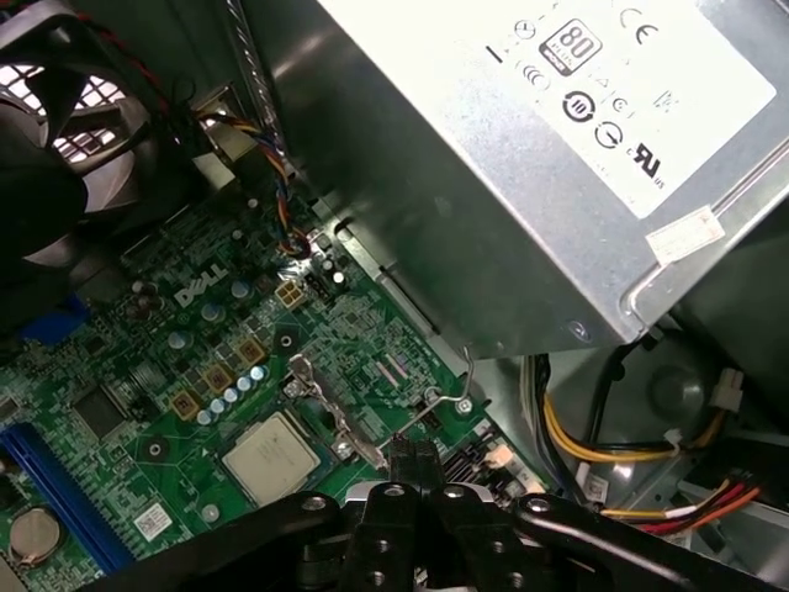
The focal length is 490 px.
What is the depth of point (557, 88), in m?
0.10
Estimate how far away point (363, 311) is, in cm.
23.3
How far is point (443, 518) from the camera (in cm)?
10.6
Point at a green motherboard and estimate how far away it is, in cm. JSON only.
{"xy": [146, 403], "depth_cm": 22.0}
